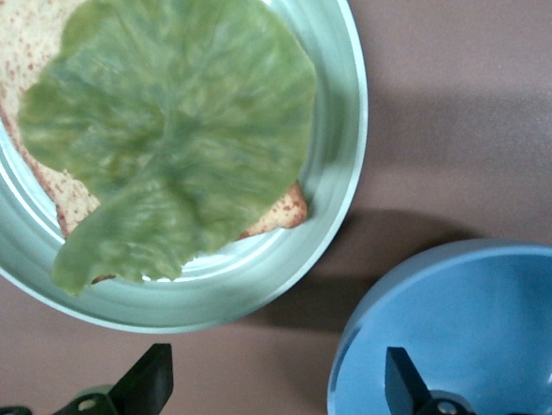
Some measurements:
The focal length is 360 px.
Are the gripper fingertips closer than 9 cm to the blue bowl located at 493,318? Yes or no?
No.
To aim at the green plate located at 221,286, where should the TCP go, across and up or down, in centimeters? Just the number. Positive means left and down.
+3.1, -3.1
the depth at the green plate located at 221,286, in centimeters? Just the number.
18.4
